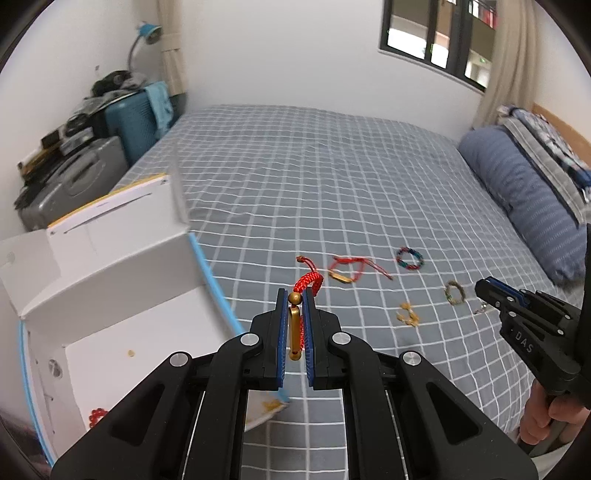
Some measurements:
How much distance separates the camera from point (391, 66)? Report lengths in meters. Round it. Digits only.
0.80
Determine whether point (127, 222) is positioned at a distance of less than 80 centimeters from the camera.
yes
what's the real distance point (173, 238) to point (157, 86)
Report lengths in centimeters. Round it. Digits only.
95
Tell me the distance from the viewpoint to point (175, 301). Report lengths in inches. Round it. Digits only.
13
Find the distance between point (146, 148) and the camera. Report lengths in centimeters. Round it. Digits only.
76
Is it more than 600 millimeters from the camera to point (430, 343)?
no
